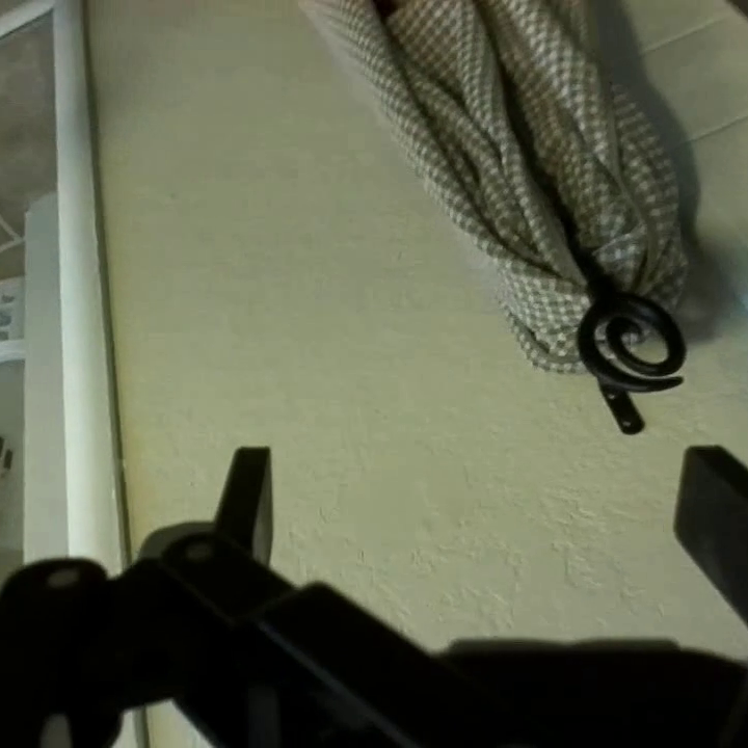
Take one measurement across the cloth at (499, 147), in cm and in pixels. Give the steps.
Physical size ≈ 13.4 cm
Edge pixels: (430, 193), (606, 79)
Apparent size = √((606 - 430)² + (193 - 79)²) = 210 px
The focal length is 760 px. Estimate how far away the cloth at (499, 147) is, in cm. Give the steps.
Depth = focal length × physical size / apparent size = 760 × 13.4 / 210 = 48.5 cm
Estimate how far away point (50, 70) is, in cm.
110.7
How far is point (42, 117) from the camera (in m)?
1.156
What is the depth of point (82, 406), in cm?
62.5
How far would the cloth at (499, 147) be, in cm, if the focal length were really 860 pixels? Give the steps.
Depth = focal length × physical size / apparent size = 860 × 13.4 / 210 = 54.9 cm
